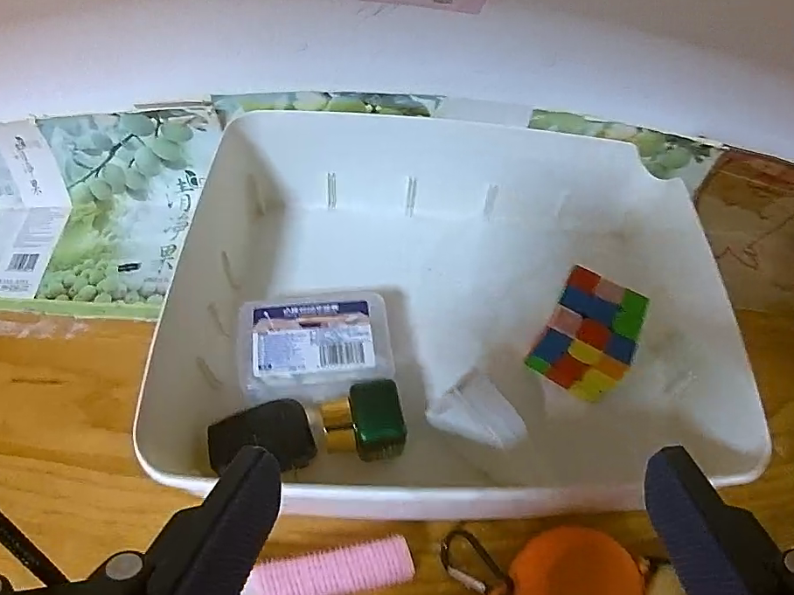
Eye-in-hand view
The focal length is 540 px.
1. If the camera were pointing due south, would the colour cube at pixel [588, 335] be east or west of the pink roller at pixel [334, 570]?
west
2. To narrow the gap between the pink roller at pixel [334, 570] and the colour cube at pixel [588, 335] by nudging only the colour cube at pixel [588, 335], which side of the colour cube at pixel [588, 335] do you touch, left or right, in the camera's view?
right
